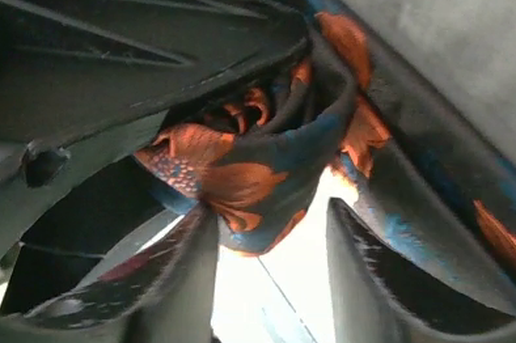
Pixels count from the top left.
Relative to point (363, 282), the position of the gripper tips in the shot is higher.
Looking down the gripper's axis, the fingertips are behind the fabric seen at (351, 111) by 1.1 cm.
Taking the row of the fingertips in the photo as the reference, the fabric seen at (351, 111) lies above it.
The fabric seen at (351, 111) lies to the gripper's right.
